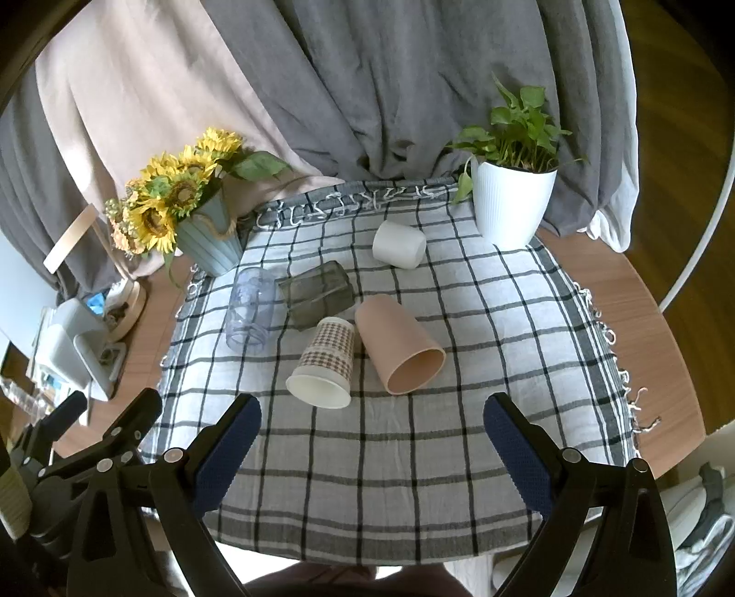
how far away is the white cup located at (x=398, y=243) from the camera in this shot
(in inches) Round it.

Roughly 16 in

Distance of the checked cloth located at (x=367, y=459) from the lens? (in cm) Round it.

Roughly 28 cm

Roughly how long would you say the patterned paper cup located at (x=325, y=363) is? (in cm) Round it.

Roughly 11 cm

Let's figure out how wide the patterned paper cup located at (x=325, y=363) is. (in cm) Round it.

Roughly 6 cm

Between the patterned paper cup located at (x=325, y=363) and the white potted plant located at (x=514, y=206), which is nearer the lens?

The patterned paper cup

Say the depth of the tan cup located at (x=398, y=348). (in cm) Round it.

Roughly 28 cm

